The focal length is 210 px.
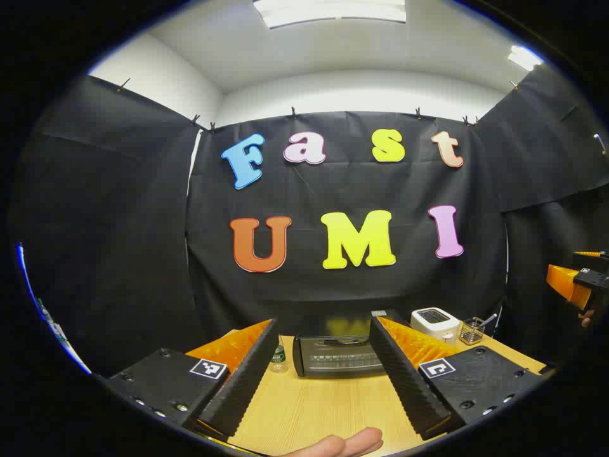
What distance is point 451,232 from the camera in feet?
2.540

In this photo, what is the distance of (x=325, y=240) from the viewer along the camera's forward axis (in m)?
0.912

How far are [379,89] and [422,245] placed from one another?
1.193 meters

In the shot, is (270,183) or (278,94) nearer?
(270,183)

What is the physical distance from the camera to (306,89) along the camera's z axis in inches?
45.25

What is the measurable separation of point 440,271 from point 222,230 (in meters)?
1.081

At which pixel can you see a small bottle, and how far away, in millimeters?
(278,357), 472 millimeters

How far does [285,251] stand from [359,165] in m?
0.597

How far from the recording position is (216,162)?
1028 millimetres

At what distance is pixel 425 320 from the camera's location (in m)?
0.501

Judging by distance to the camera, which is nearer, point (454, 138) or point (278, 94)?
point (454, 138)

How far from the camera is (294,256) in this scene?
91.6 centimetres

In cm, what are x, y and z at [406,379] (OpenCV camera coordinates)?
(4.4, 7.9, 5.9)

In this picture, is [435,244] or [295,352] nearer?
[295,352]

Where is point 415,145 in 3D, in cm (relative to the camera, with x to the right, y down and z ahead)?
(59.6, -52.7, 90.8)

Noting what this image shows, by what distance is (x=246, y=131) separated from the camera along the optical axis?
3.426 feet

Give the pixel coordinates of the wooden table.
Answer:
(316,406)

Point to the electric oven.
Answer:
(339,355)

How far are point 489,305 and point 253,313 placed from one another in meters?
1.204

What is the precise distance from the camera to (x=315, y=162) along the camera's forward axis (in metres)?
0.989
